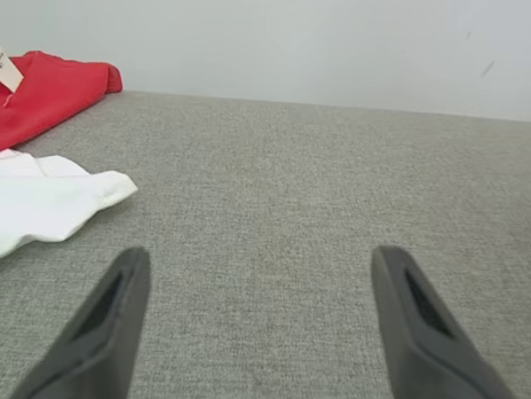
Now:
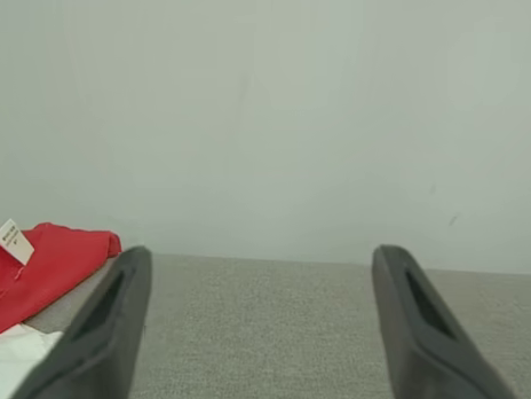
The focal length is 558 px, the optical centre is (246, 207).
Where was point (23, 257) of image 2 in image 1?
[11, 84]
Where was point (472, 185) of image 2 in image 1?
[511, 27]
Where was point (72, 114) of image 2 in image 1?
out of view
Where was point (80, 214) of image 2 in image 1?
[77, 55]
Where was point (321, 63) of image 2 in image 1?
out of view
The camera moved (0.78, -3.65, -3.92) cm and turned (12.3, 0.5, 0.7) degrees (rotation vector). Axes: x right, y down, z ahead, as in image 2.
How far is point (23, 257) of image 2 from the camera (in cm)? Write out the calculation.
Same point in image 1: (11, 84)
Lens distortion: small
Without the rotation = (11, 84) rotated by (-12.3, -0.5, -0.7) degrees = (10, 208)
Disparity in y = 208 − 257 = -49 px
Pixels from centre = 208 − 207 = 1 px
Depth = (focal length × move down − pixels from centre × move ahead) / disparity = (558 × (-3.65) − 1 × (-3.92)) / (-49) = (-2036.7 − (-3.92)) / (-49) = -2032.78 / (-49) = 41.5 cm
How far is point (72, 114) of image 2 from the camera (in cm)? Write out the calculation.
Same point in image 1: out of view, so can't triangulate
Depth ≈ 58.9 cm
